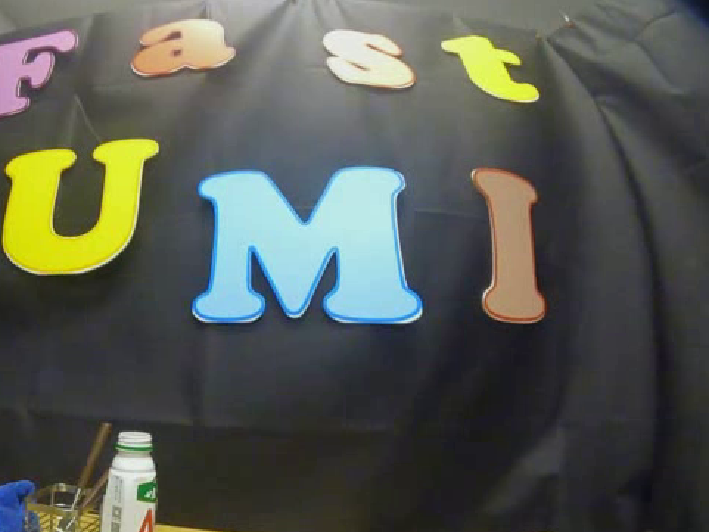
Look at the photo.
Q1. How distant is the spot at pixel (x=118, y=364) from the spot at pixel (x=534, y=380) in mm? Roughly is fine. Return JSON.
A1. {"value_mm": 713}

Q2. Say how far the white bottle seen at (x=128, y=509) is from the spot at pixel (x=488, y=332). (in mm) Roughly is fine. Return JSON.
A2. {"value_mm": 630}

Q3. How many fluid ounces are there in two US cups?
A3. There are 16 US fluid ounces in two US cups.

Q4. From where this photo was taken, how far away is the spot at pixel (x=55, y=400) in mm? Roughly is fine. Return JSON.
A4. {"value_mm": 653}

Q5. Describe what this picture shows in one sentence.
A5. Colourful cut-out letters spelling "Fast UMI" are fixed to a black cloth backdrop, with a white bottle and a wire basket holding some utensils at the lower left.

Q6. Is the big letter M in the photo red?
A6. No, the letter M is blue.

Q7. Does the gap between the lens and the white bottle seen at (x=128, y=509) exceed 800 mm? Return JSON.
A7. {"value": false}

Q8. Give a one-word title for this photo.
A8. Letters

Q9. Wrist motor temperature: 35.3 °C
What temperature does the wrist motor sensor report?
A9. The wrist motor sensor reports 35.3 °C.

